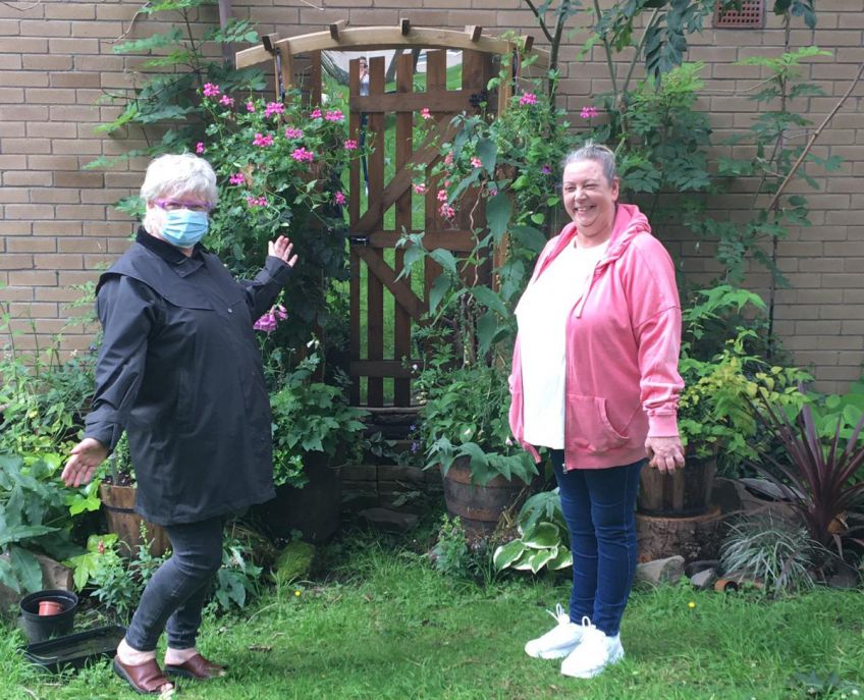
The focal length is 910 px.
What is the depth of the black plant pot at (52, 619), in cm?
341.8
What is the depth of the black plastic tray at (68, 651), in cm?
330.9
